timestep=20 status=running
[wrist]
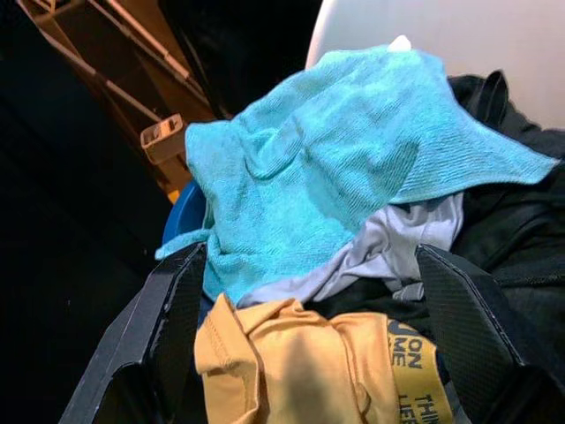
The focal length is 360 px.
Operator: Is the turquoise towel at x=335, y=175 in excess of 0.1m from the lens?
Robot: yes
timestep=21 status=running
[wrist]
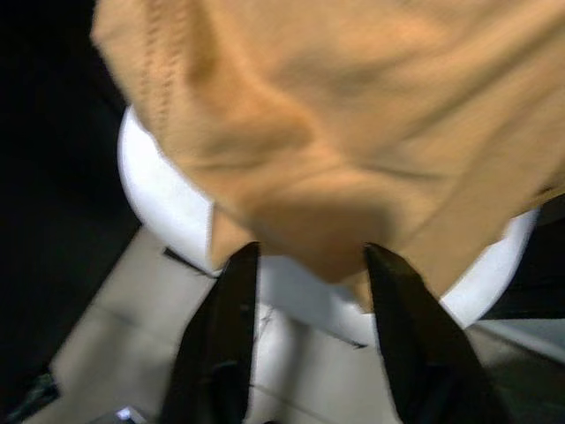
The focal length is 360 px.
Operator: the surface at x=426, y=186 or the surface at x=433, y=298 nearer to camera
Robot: surface at x=433, y=298
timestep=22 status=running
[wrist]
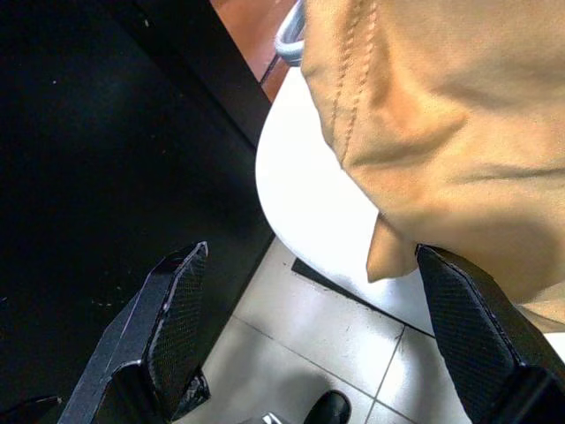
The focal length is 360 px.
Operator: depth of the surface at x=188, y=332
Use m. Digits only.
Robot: 0.090
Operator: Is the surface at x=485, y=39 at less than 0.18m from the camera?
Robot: yes
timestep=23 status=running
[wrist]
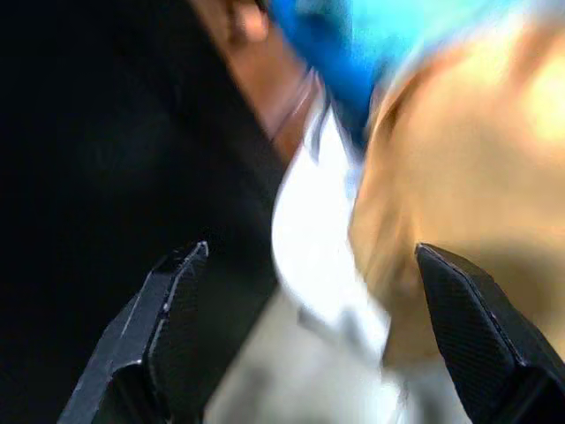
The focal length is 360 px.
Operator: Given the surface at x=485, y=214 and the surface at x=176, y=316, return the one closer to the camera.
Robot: surface at x=176, y=316
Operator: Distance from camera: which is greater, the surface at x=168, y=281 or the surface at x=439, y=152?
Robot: surface at x=439, y=152
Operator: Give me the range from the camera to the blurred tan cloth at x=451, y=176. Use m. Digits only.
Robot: 0.121
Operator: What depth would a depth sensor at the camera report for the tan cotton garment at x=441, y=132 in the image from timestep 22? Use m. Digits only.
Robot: 0.092
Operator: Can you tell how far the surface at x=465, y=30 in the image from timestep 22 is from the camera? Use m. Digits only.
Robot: 0.079
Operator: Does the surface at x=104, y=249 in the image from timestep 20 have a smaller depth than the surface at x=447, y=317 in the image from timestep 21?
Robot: no
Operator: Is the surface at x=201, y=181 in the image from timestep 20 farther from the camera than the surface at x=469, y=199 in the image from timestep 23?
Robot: yes
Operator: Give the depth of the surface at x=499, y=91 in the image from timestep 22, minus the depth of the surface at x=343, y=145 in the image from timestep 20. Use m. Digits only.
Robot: -0.198
